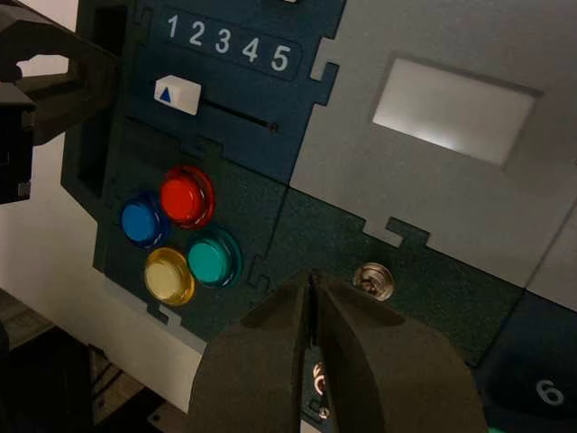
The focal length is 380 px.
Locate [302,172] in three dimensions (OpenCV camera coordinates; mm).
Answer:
(6, -19, 164)

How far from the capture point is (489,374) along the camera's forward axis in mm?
146

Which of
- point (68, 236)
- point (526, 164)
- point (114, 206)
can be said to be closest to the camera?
point (526, 164)

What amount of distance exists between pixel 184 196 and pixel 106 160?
65 mm

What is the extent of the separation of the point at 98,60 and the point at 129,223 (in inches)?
3.24

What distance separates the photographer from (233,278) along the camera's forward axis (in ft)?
0.618

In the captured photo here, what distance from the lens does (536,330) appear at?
13.6 cm

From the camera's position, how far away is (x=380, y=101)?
14.5cm

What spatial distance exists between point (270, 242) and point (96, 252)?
0.122 meters

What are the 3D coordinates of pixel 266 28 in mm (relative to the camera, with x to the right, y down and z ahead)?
(-9, -79, 160)

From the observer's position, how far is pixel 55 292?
0.408 meters

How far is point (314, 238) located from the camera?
0.550ft

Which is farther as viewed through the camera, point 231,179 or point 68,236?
point 68,236

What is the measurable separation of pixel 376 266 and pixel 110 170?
15.6 centimetres

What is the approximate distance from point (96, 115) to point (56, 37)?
57 millimetres

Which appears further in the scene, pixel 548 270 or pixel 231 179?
pixel 231 179

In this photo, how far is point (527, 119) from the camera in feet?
0.413

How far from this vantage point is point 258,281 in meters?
0.184

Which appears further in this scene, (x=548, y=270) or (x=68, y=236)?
(x=68, y=236)

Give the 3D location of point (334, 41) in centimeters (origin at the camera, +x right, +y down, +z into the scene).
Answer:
(1.8, -6.8, 14.8)

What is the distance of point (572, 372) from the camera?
134 mm

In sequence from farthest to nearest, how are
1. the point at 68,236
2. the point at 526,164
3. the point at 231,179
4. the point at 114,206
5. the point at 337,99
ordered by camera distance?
the point at 68,236 > the point at 114,206 > the point at 231,179 > the point at 337,99 > the point at 526,164

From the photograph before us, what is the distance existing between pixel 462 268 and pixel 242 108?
113 millimetres
